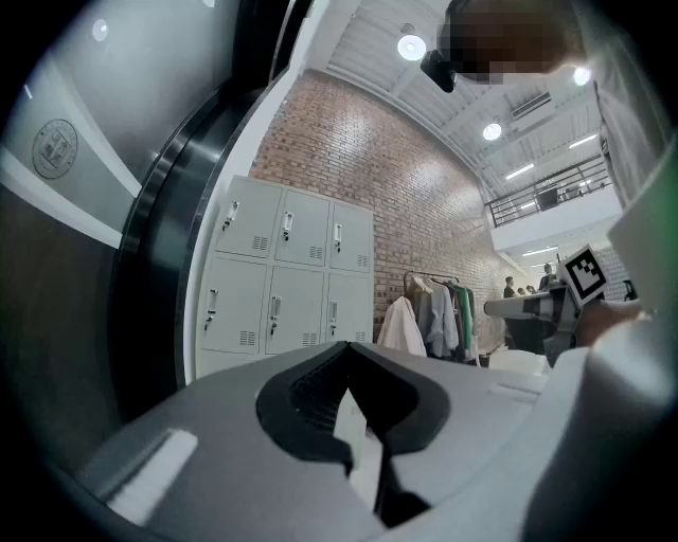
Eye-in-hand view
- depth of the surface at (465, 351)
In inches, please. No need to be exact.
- 41 in
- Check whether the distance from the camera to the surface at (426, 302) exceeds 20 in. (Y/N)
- Y
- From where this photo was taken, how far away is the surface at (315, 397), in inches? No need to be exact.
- 3 in
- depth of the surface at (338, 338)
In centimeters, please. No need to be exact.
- 75 cm
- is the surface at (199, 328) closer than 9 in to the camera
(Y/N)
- N
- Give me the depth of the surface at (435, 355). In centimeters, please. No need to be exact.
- 103 cm
